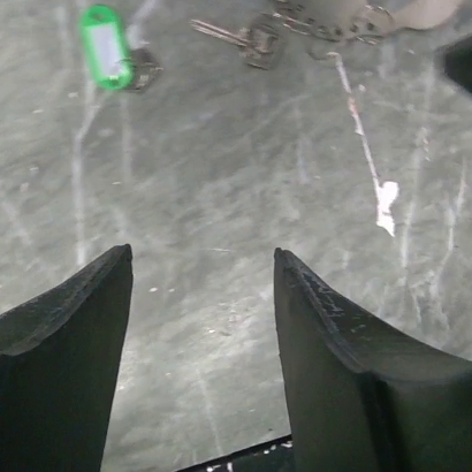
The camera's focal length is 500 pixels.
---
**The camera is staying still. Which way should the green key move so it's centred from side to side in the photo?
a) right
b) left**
a

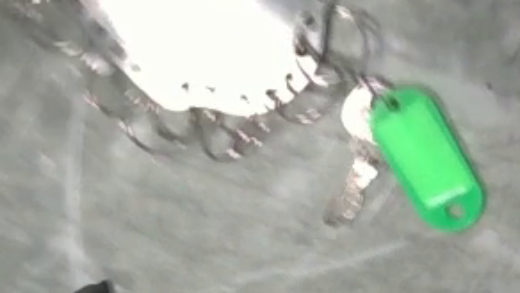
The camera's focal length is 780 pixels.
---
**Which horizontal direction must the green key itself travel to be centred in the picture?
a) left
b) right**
a

